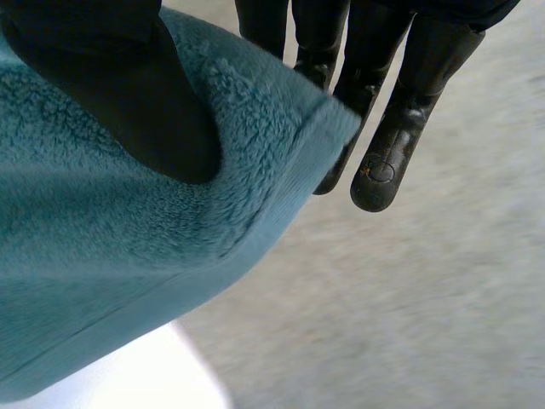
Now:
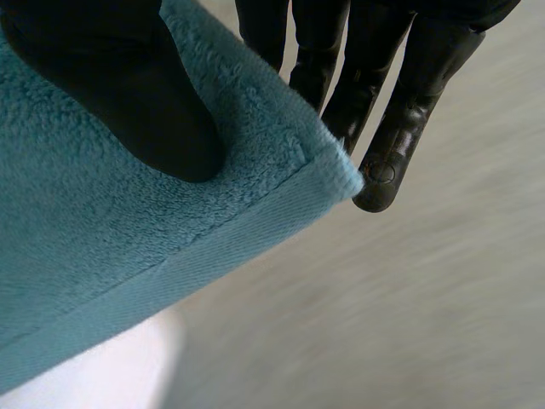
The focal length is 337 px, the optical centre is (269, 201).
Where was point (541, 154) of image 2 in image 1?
[537, 195]
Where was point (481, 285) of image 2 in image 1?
[515, 325]
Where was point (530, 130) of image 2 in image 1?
[522, 176]
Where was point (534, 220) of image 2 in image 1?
out of view
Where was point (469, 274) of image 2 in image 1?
[500, 315]
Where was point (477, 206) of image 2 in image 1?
[491, 248]
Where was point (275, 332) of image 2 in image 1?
[320, 396]
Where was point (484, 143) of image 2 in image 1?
[485, 191]
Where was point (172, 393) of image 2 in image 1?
out of view
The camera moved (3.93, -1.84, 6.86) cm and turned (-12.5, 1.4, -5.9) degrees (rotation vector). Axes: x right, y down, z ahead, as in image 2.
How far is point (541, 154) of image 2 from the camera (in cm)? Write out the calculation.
Match in image 1: (537, 195)
Lens distortion: small
Without the rotation = (537, 195) rotated by (12.5, -1.4, 5.9) degrees = (532, 149)
Parallax in x = 532 − 541 = -9 px, too small to triangulate
Estimated depth ≈ 57.0 cm
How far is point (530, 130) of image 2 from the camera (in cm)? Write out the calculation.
Match in image 1: (522, 176)
Lens distortion: small
Without the rotation = (522, 176) rotated by (12.5, -1.4, 5.9) degrees = (522, 128)
Parallax in x = 522 − 530 = -8 px, too small to triangulate
Estimated depth ≈ 56.0 cm
